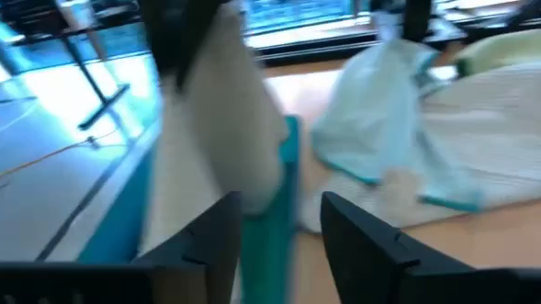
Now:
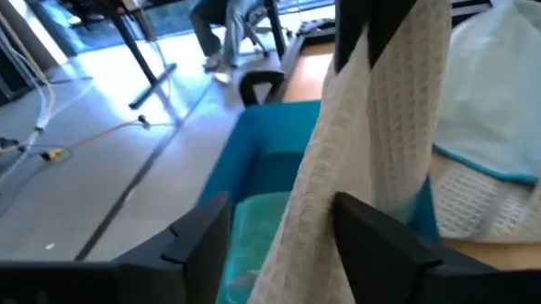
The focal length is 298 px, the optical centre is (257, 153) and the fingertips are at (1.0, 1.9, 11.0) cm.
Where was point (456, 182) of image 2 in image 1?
[335, 187]
